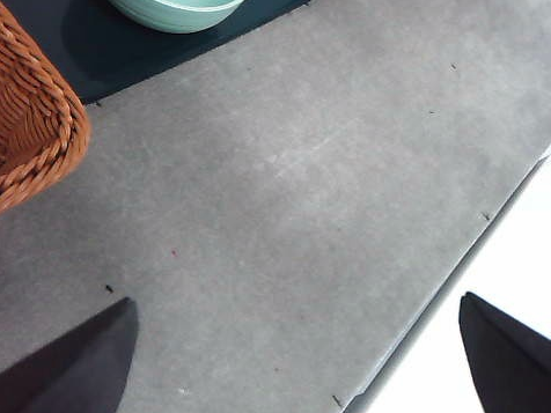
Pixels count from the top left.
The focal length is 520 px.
Depth reading at pixel (320, 330)?
=> roughly 0.356 m
Depth reading at pixel (380, 102)?
=> roughly 0.457 m
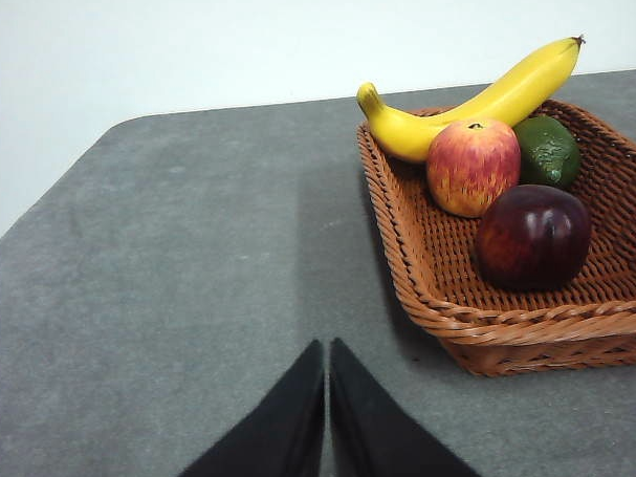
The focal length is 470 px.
Depth reading at pixel (320, 18)?
=> roughly 0.658 m
Depth reading at pixel (607, 374)?
=> roughly 0.250 m
